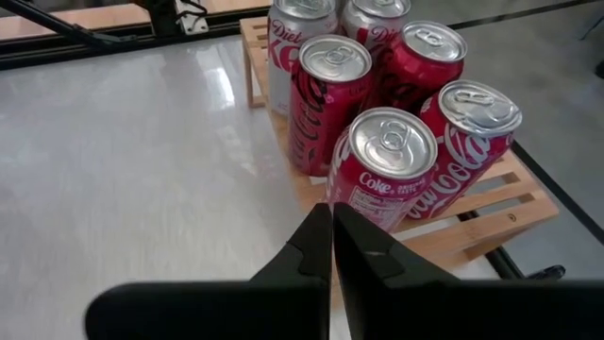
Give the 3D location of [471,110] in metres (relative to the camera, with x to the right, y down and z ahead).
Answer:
(0.112, -0.040, 0.202)

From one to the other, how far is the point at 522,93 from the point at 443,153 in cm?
249.3

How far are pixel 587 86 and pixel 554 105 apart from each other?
1.333 ft

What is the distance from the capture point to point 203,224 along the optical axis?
45.8cm

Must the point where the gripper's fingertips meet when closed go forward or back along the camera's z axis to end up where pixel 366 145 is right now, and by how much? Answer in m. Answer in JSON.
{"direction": "forward", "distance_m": 0.076}

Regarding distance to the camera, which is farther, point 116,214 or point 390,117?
point 116,214

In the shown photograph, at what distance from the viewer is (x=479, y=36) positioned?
2.58m

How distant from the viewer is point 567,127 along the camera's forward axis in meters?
1.98

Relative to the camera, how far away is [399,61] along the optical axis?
25.1 centimetres

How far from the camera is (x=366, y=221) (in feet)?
0.30

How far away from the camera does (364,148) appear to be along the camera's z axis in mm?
184

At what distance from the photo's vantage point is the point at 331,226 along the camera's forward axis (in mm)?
87

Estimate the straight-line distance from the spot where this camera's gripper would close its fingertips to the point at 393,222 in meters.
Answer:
0.12

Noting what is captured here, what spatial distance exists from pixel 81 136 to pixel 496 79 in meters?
2.56

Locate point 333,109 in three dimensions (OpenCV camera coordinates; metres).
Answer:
(0.024, -0.045, 0.226)

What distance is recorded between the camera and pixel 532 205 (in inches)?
12.62

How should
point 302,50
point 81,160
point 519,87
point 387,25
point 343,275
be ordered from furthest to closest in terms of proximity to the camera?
1. point 519,87
2. point 81,160
3. point 387,25
4. point 302,50
5. point 343,275

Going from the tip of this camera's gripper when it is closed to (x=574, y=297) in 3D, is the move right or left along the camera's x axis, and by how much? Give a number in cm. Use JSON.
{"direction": "right", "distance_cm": 2.1}

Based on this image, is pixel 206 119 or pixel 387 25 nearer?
pixel 387 25

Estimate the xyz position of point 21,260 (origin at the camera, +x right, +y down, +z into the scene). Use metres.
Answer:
(-0.375, 0.120, 0.411)

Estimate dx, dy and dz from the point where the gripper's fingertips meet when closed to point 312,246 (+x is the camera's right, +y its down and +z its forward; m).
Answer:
(-0.008, -0.001, -0.036)

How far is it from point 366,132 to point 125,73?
0.62 m

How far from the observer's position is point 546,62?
2.39 meters

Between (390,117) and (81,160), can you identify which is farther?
(81,160)

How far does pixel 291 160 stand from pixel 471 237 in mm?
190

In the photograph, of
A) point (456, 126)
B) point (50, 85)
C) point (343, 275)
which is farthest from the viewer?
point (50, 85)

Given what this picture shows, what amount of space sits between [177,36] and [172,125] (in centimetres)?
24.7
